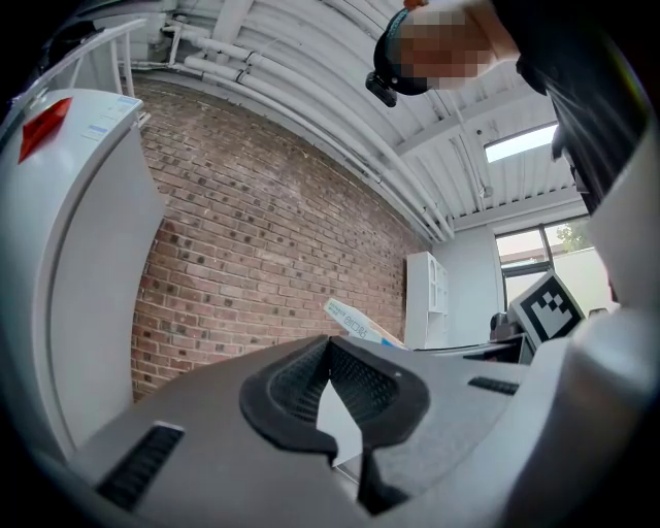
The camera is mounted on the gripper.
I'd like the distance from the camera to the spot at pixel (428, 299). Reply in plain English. That's 1.44 meters.
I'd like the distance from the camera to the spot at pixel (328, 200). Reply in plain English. That's 1.21 meters.
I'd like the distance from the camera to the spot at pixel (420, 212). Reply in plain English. That's 1.85 meters.
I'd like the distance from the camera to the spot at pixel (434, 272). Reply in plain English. That's 1.65 meters.
